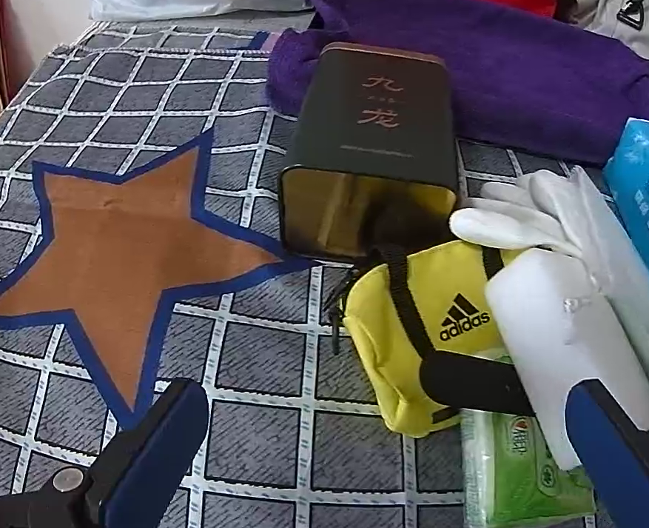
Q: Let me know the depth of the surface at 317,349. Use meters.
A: about 0.20m
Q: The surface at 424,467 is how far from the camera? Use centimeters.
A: about 17cm
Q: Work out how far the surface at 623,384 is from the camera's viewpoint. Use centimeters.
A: about 13cm
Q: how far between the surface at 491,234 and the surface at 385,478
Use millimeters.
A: about 110mm
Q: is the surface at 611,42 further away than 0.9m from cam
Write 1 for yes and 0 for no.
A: 0
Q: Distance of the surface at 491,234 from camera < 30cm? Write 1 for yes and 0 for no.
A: 1
